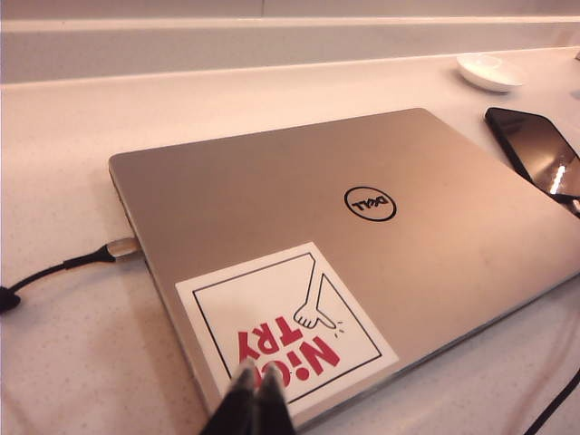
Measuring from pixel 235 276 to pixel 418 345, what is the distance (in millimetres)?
110

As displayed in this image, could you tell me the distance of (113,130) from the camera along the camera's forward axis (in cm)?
36.4

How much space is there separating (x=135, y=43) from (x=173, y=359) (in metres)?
0.337

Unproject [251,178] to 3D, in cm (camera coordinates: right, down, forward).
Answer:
(-3.5, -3.1, 31.1)

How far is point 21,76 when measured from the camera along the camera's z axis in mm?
387

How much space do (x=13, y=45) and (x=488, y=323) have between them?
0.446 m

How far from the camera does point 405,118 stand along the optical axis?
1.398ft

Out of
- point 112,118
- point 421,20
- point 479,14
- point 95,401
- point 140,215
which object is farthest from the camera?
point 479,14

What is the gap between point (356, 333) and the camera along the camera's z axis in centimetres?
22.6

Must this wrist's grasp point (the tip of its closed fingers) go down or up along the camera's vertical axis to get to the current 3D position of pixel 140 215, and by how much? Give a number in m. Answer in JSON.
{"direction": "up", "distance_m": 0.040}

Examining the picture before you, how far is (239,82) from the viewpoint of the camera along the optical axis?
47.3 cm

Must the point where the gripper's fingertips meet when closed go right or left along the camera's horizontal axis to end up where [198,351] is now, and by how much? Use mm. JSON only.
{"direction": "left", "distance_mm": 40}

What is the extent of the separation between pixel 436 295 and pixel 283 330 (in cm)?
10.1

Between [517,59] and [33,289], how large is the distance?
0.775 m

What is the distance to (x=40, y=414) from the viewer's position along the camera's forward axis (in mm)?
190

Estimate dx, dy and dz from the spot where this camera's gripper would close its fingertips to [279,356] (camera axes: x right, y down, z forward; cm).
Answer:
(0.0, 3.2, 11.3)

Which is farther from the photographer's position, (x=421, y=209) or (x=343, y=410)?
(x=421, y=209)

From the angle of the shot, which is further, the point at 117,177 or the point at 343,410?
the point at 117,177

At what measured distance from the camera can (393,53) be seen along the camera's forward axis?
606 mm

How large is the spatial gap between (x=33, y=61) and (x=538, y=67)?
734mm

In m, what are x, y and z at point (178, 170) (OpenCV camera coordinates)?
(-0.087, -0.035, 0.303)

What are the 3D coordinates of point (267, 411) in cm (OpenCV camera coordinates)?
(-0.6, 3.8, 8.2)

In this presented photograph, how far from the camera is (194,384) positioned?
211mm

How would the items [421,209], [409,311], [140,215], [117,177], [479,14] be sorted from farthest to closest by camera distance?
[479,14] → [421,209] → [117,177] → [140,215] → [409,311]

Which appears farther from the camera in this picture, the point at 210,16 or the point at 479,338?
the point at 210,16

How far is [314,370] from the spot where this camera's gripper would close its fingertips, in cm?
11.9

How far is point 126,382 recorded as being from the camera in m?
0.207
